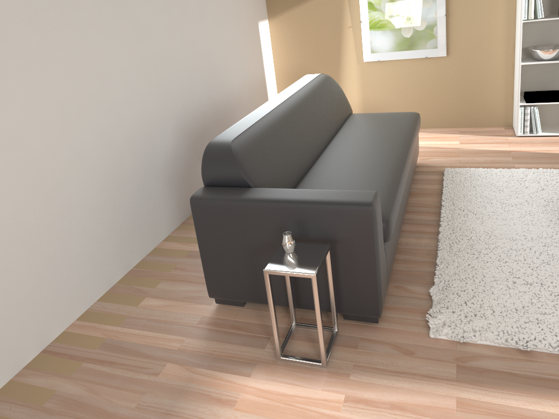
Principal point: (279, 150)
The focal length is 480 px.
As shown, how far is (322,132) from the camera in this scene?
338cm

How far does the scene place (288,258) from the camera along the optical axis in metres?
2.06

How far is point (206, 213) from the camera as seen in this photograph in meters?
2.35

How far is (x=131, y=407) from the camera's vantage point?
1.99m

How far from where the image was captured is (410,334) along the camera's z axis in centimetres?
219

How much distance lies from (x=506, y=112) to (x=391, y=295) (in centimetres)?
301

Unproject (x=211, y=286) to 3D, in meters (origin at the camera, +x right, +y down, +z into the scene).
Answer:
(-0.35, 0.71, 2.50)

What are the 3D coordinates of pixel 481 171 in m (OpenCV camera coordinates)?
(1.57, 0.17, 3.73)

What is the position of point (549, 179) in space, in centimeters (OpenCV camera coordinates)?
(194, 21, 345)

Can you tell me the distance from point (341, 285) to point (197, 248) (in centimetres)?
129

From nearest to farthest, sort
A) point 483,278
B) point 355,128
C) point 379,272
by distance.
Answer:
point 379,272 → point 483,278 → point 355,128

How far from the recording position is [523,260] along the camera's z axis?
8.42 ft

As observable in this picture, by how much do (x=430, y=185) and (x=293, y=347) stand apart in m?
1.96

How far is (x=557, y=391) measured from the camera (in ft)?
5.94

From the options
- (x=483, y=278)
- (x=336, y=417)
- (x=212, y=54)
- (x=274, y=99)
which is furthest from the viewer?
(x=212, y=54)

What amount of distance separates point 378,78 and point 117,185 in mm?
3081

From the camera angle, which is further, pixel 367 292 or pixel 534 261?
pixel 534 261

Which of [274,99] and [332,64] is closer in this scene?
[274,99]

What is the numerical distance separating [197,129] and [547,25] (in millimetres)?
3277

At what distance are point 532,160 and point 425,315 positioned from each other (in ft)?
7.26

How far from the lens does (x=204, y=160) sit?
2477 mm

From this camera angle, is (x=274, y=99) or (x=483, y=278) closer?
(x=483, y=278)

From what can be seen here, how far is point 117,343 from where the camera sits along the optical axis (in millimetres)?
2386
